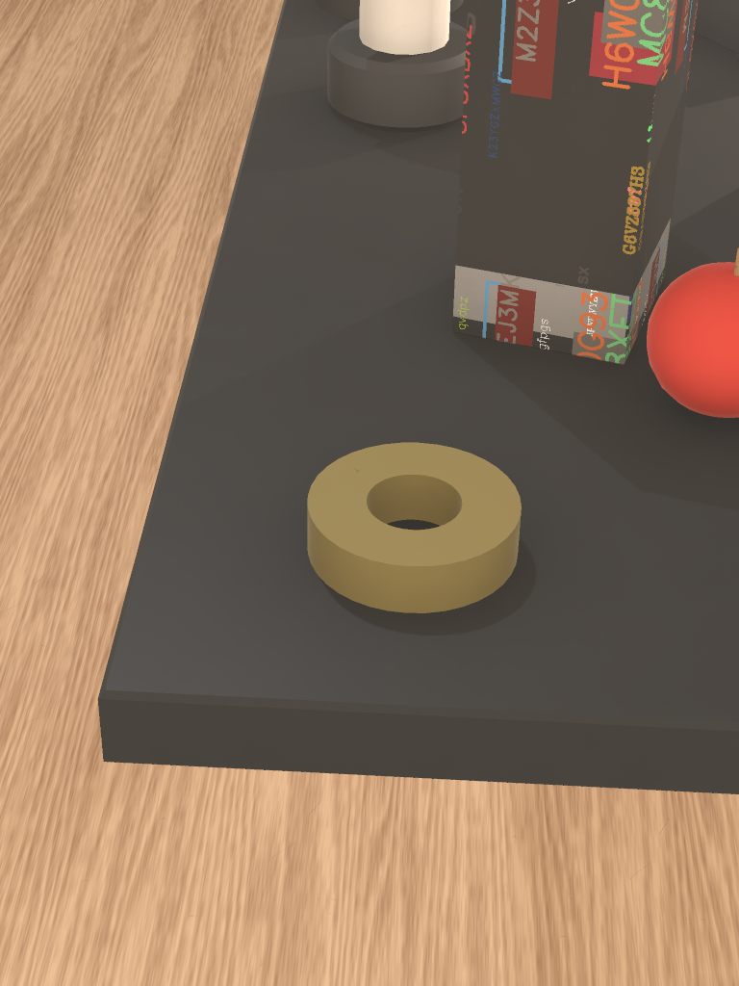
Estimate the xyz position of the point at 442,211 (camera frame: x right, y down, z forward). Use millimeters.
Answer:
(33, -128, 832)

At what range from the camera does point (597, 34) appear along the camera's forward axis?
653mm

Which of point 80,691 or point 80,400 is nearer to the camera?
point 80,691

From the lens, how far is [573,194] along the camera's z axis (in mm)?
690

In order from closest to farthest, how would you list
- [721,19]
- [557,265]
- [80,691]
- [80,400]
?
[557,265] → [721,19] → [80,691] → [80,400]

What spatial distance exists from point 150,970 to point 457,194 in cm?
78.7

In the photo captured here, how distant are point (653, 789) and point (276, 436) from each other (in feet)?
0.65

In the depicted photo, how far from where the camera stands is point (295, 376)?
0.71 meters

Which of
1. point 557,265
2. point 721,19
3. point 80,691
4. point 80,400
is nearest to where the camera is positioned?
point 557,265

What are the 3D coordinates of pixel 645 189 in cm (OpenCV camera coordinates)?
(10.2, -11.3, 68.2)

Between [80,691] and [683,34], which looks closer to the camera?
[683,34]

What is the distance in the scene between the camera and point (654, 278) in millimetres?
754

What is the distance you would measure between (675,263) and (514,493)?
0.22 metres

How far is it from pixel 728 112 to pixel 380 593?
1.453 ft

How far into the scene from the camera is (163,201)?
2.50m

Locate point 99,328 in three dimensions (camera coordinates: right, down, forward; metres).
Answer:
(-0.325, -0.198, 2.212)

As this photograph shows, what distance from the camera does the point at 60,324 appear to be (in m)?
2.22

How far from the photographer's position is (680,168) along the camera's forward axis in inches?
34.39

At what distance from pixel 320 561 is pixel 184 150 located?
6.909ft

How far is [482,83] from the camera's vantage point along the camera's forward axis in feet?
2.22

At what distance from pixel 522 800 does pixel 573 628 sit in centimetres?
100.7

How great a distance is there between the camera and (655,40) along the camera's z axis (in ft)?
2.12
